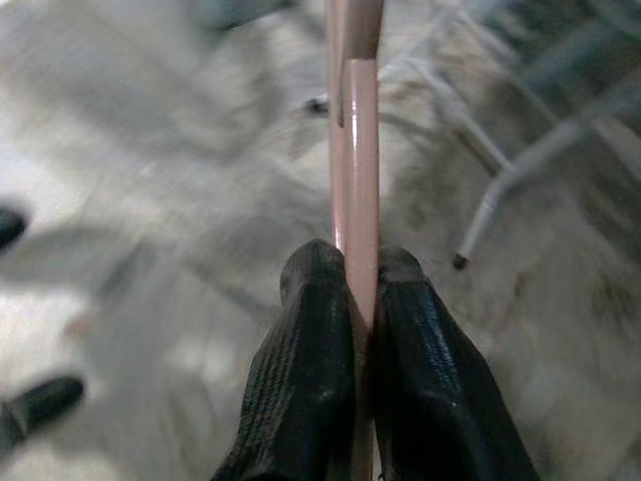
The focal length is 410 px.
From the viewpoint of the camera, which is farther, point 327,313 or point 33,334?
point 33,334

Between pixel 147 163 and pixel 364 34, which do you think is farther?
pixel 147 163

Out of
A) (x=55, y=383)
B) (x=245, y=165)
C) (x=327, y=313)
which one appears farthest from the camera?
(x=245, y=165)

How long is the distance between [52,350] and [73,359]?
0.034m

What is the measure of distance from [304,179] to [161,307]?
37.8cm

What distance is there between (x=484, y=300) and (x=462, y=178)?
292mm

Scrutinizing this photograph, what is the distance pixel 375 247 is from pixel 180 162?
785 mm

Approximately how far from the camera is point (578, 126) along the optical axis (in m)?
0.745

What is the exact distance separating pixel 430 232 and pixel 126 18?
79.2 cm

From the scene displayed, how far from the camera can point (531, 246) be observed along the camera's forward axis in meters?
1.009

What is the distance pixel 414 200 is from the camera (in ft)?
3.032

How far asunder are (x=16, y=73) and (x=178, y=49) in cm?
29.7

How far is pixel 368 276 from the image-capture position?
0.249 feet

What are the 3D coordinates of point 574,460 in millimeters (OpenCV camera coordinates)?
(568, 503, 910)

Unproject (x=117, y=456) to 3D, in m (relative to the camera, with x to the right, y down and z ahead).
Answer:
(-0.322, 0.351, 0.645)

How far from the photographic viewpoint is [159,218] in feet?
2.463

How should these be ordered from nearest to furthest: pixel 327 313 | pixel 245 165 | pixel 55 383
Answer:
1. pixel 327 313
2. pixel 55 383
3. pixel 245 165

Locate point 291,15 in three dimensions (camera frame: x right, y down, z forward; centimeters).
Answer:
(-6.6, -51.2, 94.5)

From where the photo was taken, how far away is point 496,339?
0.913 m

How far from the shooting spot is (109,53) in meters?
0.821

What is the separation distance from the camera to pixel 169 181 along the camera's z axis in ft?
2.552

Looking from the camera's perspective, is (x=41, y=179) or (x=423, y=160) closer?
(x=41, y=179)

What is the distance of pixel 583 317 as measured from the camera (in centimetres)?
101.6
